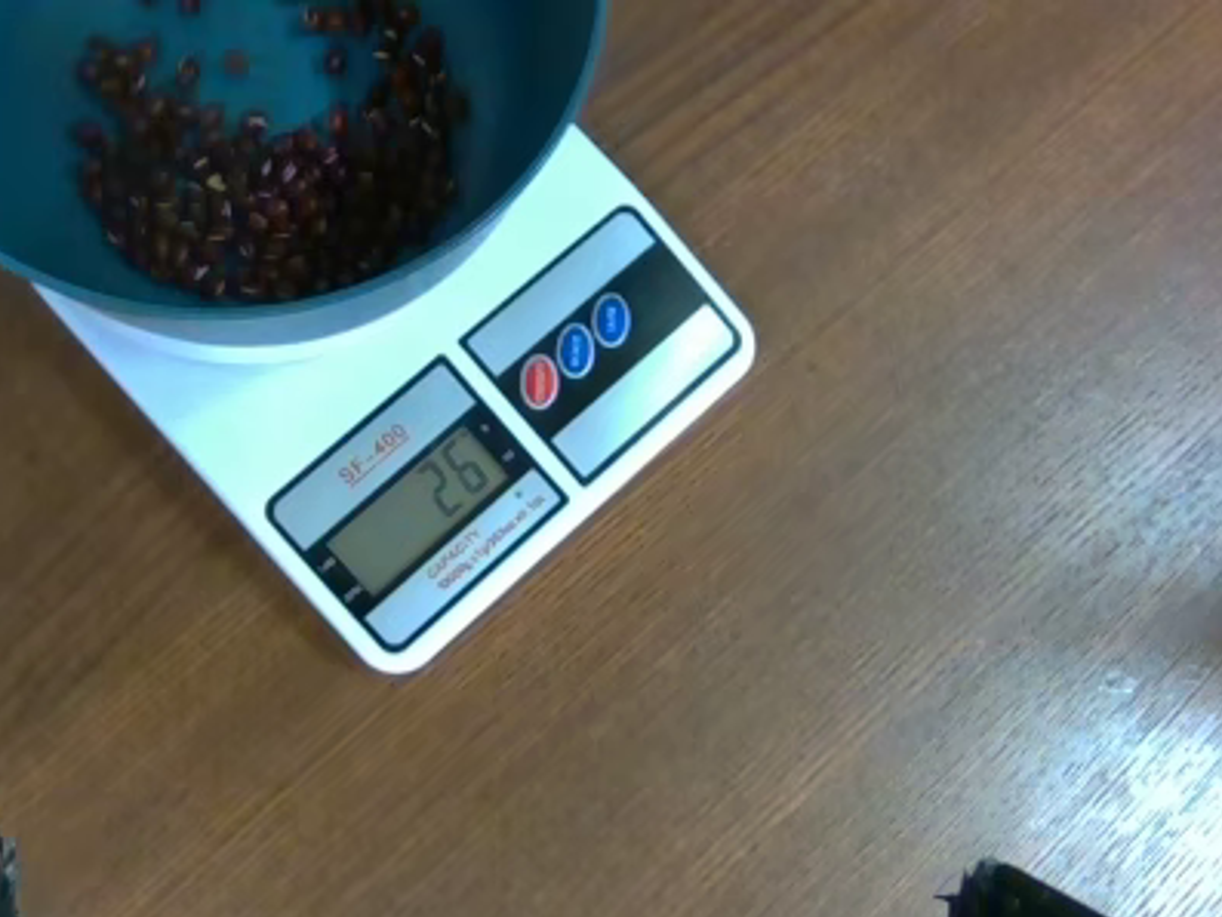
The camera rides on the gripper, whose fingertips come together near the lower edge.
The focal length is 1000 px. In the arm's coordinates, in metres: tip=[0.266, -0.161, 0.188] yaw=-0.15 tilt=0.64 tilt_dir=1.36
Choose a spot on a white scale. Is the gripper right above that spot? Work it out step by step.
White scale: at (410, 456)
Where the gripper would land: (461, 794)
Gap right in the image ≈ -0.015 m
Gap up in the image ≈ 0.095 m
Image right, in the arm's axes = (cos(yaw), sin(yaw)) = (cos(-0.15), sin(-0.15)) = (0.989, -0.149)
Image up, in the arm's axes = (-sin(yaw), cos(yaw)) = (0.149, 0.989)
Move = gap right · image right + gap up · image up = -0.015 · (0.989, -0.149) + 0.095 · (0.149, 0.989) = (-0.001, 0.096) m
Target = tip + move = (0.266, -0.161) + (-0.001, 0.096) = (0.265, -0.065) m
Distance to move = √((-0.001)² + 0.096²) = 0.096 m
Lined up (within 0.02 m)? 0.096 ≥ 0.02, so no
